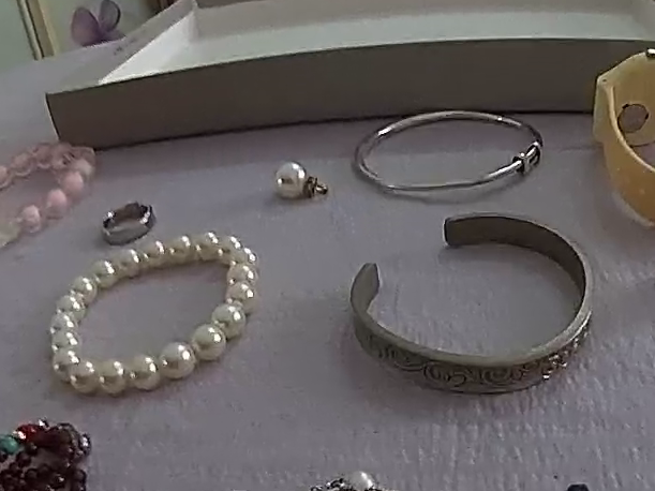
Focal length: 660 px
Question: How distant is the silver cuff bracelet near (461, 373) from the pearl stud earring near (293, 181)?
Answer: Roughly 113 mm

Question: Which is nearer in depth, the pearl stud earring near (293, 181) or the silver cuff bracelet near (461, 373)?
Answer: The silver cuff bracelet

